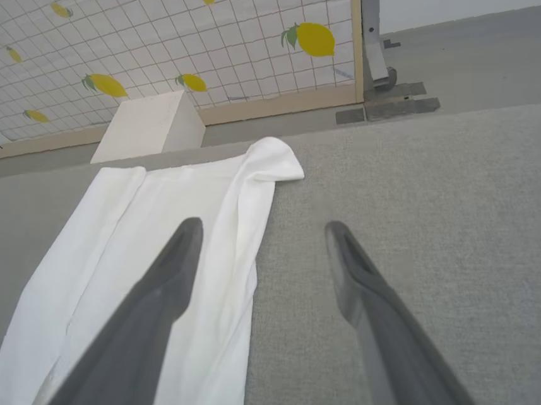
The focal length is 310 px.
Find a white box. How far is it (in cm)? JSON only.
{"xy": [154, 125], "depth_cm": 78.6}
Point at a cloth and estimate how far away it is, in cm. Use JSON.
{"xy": [138, 203], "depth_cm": 33.7}
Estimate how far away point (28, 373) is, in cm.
25.7
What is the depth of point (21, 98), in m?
0.936
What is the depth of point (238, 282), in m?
0.242
